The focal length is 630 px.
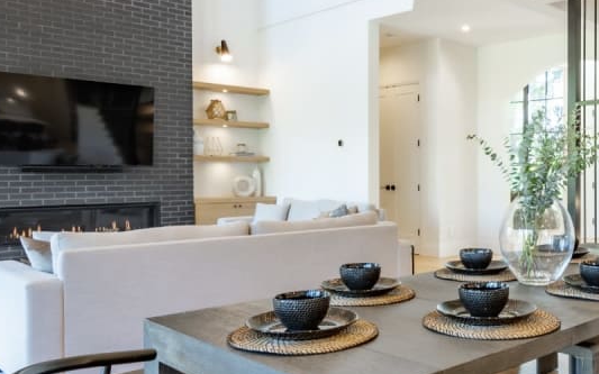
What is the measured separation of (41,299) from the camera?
322 cm

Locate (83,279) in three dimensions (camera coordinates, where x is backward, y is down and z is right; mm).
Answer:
(-3310, 437, -961)

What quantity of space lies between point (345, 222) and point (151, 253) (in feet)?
4.14

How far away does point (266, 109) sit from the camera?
27.4 ft

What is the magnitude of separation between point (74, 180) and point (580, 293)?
241 inches

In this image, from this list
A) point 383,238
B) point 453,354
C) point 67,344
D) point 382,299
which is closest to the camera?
point 453,354

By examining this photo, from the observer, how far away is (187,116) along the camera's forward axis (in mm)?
7668

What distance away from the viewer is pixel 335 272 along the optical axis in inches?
163

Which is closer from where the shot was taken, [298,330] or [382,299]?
[298,330]

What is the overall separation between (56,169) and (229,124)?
6.44 ft

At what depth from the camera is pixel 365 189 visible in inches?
262

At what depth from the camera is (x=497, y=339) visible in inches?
52.4

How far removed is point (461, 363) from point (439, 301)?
2.00 ft

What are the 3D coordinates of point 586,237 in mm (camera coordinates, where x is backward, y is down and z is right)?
(-5683, 499, 2786)

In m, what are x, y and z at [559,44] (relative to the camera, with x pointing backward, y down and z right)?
(-6.64, -1.62, 2.91)

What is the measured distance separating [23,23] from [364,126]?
11.0 ft

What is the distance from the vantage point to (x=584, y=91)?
16.5 ft

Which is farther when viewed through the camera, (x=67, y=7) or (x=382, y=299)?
(x=67, y=7)

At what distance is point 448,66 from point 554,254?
229 inches

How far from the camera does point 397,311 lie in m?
1.70

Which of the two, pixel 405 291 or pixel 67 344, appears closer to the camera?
pixel 405 291

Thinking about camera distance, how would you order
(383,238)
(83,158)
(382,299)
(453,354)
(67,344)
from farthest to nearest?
(83,158) > (383,238) > (67,344) > (382,299) > (453,354)

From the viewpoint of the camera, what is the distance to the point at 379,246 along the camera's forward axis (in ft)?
14.0
